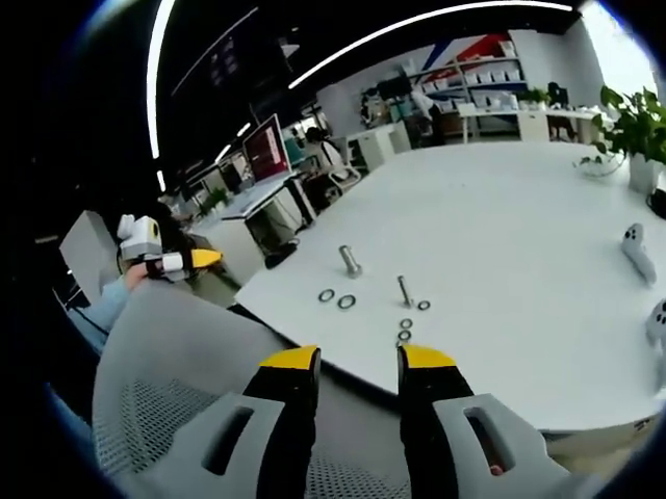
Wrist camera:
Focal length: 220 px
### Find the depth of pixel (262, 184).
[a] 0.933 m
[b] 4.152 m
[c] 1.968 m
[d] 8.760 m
a

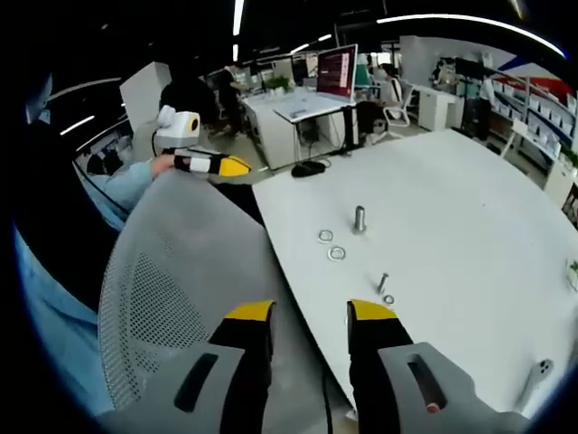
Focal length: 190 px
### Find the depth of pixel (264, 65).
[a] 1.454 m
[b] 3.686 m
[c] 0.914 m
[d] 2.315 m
b

